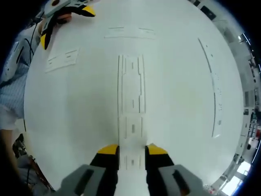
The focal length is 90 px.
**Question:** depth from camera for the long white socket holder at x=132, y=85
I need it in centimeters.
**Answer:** The depth is 12.6 cm.

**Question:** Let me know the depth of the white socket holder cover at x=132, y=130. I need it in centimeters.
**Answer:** Roughly 12.0 cm.

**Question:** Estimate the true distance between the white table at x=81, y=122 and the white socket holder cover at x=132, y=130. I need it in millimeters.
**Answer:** It's about 81 mm.

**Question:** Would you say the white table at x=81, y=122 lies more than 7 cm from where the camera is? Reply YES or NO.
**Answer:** YES

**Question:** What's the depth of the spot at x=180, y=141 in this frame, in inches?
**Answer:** Roughly 5.2 in from the viewpoint.

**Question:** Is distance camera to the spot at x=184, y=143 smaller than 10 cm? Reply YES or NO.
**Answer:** NO

